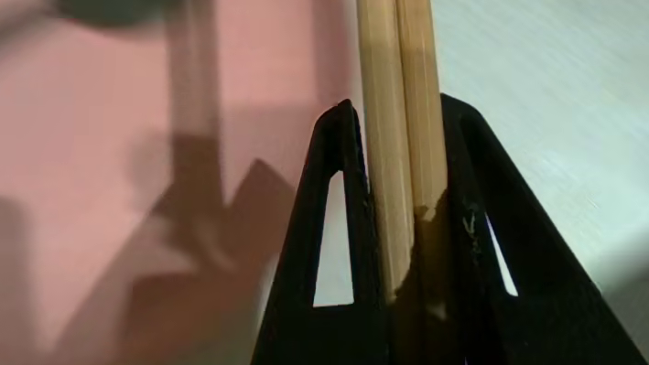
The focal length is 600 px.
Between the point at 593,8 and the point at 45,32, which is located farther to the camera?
the point at 593,8

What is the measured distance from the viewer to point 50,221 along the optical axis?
16.5 centimetres

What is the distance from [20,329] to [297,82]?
0.102m

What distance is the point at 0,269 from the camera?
159 millimetres

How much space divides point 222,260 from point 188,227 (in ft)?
0.045

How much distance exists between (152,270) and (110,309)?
14 mm

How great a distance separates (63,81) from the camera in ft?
0.574

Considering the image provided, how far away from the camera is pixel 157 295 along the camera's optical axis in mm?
168

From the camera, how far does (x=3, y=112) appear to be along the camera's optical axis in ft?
0.552

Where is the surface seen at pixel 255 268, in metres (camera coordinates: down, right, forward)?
(0.025, -0.020, 0.176)

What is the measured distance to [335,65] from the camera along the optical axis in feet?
0.644

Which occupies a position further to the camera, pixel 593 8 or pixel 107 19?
pixel 593 8

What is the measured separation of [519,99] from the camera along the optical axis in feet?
0.825

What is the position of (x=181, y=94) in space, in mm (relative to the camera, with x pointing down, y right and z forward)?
(-26, -43, 181)

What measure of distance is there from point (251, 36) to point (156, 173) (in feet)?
0.174

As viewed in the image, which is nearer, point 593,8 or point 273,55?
point 273,55

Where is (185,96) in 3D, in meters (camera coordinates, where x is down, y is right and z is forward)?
(-0.026, -0.042, 0.182)

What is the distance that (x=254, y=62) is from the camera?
0.189 metres

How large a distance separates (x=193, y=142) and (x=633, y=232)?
7.59 inches

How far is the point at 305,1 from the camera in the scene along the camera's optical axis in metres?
0.198

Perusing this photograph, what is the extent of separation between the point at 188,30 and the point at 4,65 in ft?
0.170
